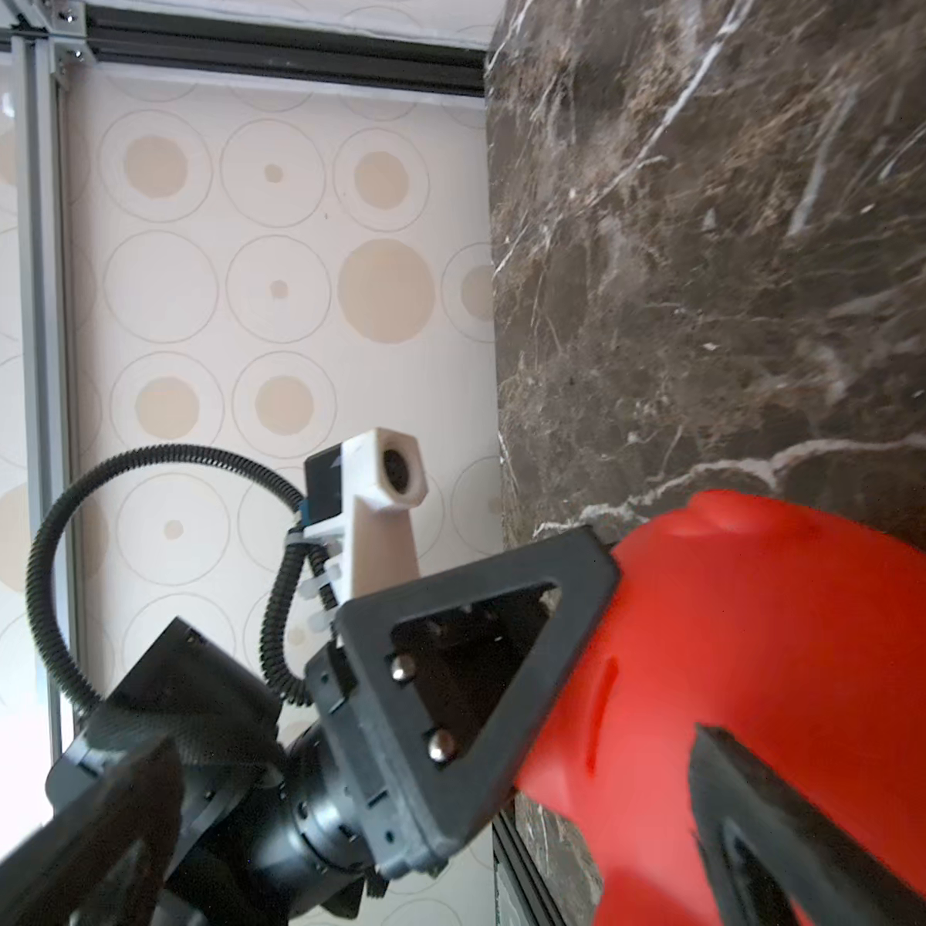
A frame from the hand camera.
Please say whether the red plastic piggy bank lies to the right of the robot's hand.

Yes.

Report the distance the red plastic piggy bank lies ahead of the fingertips along the gripper's heading. (in inches)

Roughly 0.3 inches.

